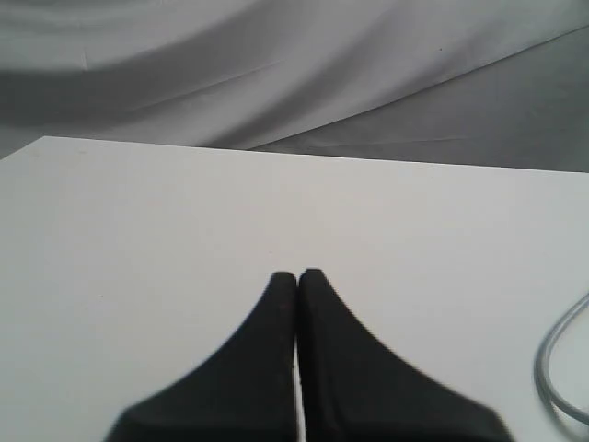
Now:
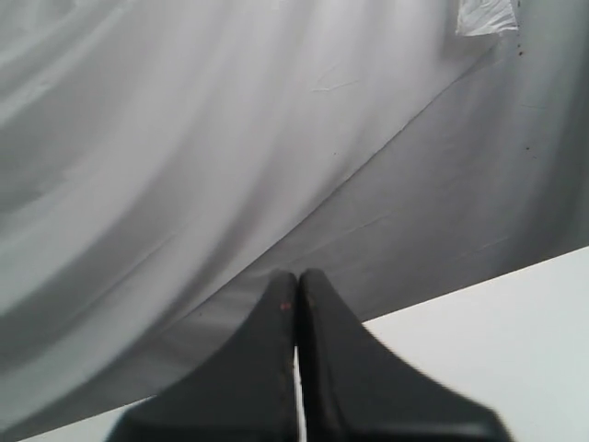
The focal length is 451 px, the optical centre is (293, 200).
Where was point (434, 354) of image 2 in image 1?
[471, 196]
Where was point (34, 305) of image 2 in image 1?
[118, 79]
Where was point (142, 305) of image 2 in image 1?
[206, 123]
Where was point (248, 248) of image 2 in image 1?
[319, 112]
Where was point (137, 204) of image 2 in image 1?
[239, 21]
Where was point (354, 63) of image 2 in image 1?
out of view
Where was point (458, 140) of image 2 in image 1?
[569, 90]
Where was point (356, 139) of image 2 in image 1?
[468, 43]
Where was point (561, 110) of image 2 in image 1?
out of view
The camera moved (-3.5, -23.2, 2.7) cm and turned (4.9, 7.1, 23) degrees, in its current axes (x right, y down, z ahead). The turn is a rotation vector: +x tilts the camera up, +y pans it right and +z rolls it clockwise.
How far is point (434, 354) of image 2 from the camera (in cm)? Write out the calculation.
In image 1: (471, 196)
Lens distortion: small
With the camera's turn undone = (471, 196) rotated by (-4.9, -7.1, -23) degrees = (403, 177)
Parallax in y = 177 - 354 = -177 px
Pixels from centre = 177 - 200 = -23 px
Depth = (focal length · move down - pixels from centre · move ahead) / parallax = (451 · (-23.2) - (-23) · 2.7) / (-177) = (-10463.2 - (-62.1)) / (-177) = -10401.1 / (-177) = 58.8 cm
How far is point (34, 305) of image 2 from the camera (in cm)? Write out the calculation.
In image 1: (118, 79)
Lens distortion: small
With the camera's turn undone = (118, 79) rotated by (-4.9, -7.1, -23) degrees = (26, 205)
Parallax in y = 205 - 305 = -100 px
Pixels from centre = 205 - 200 = 5 px
Depth = (focal length · move down - pixels from centre · move ahead) / parallax = (451 · (-23.2) - 5 · 2.7) / (-100) = (-10463.2 - 13.5) / (-100) = -10476.7 / (-100) = 104.8 cm
